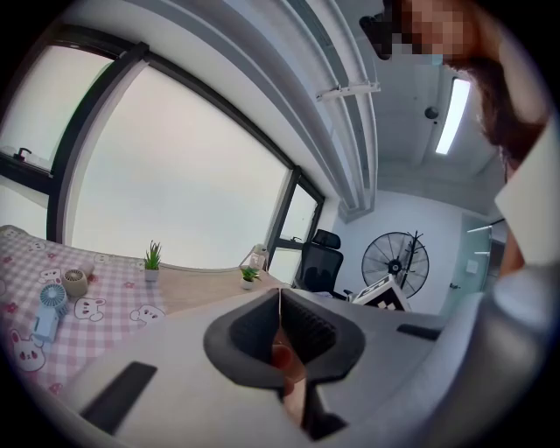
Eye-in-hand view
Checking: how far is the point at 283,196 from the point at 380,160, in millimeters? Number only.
2799
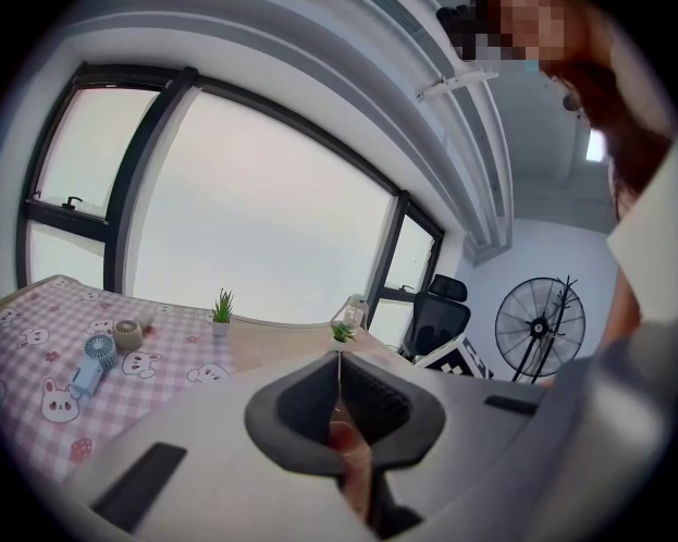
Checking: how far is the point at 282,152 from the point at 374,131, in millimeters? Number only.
529
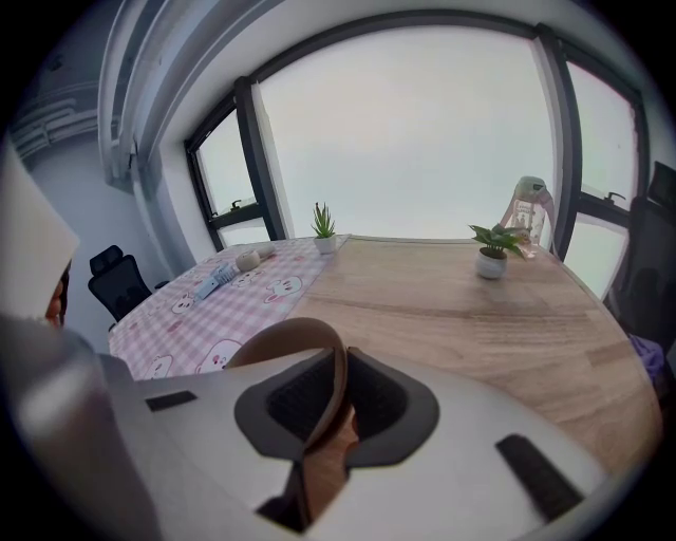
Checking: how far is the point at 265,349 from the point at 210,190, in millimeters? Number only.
1775
